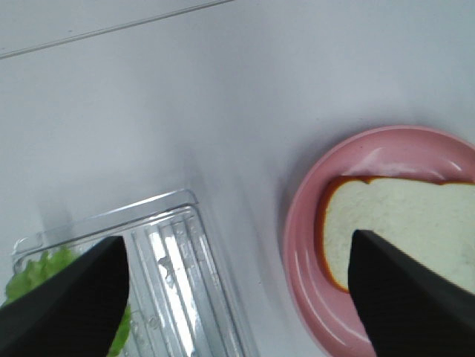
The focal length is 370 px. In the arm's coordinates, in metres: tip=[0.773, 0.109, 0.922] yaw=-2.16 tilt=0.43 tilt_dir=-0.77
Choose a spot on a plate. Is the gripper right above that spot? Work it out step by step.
Plate: pixel (419, 152)
Going straight down, the gripper lands at: (213, 211)
Offset right in the image ~ 0.176 m
Offset up in the image ~ 0.054 m
Image right, in the arm's axes = (cos(yaw), sin(yaw)) = (cos(-2.16), sin(-2.16)) = (-0.556, -0.831)
Image up, in the arm's axes = (-sin(yaw), cos(yaw)) = (0.831, -0.556)
Move = offset right * image right + offset up * image up = 0.176 * (-0.556, -0.831) + 0.054 * (0.831, -0.556) = (-0.053, -0.176) m
Goal = tip + move = (0.773, 0.109) + (-0.053, -0.176) = (0.720, -0.067) m
Distance to move = sqrt((-0.053)**2 + (-0.176)**2) = 0.184 m
Lined up (within 0.02 m)? 0.184 >= 0.02, so no
